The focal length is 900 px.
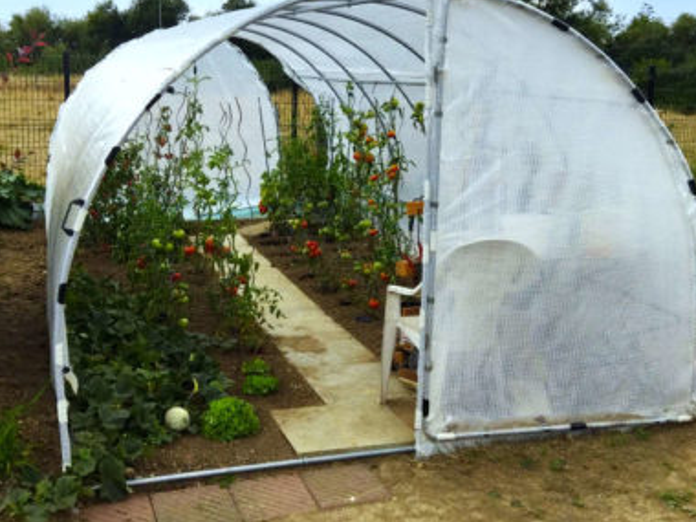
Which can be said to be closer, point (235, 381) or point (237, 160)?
point (235, 381)

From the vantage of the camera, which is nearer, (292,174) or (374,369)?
(374,369)

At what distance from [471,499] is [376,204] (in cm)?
312

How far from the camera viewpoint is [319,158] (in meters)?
8.73

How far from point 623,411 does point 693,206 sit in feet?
3.65

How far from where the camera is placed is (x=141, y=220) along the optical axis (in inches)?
238

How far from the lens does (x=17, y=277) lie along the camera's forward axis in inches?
280

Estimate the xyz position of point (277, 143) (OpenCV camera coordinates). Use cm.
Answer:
(-77, -129, 981)

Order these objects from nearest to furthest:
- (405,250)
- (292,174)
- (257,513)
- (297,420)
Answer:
(257,513)
(297,420)
(405,250)
(292,174)

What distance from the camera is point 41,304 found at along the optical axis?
645 centimetres

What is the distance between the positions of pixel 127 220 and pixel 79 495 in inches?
141

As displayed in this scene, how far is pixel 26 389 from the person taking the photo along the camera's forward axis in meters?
4.90

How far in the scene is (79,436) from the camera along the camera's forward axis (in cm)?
406

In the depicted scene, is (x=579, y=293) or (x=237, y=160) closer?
(x=579, y=293)

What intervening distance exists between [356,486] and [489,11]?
229 centimetres

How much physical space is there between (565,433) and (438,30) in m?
2.10

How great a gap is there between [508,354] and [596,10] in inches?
1096

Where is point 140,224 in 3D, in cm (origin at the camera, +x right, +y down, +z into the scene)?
(-140, -25, 603)

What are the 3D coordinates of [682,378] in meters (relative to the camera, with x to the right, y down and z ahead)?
(1.75, 0.61, 4.77)

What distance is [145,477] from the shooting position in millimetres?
4018

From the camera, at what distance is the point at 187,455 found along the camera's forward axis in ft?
14.0

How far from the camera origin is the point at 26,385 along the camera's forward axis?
495 cm

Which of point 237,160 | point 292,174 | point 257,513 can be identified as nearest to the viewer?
point 257,513
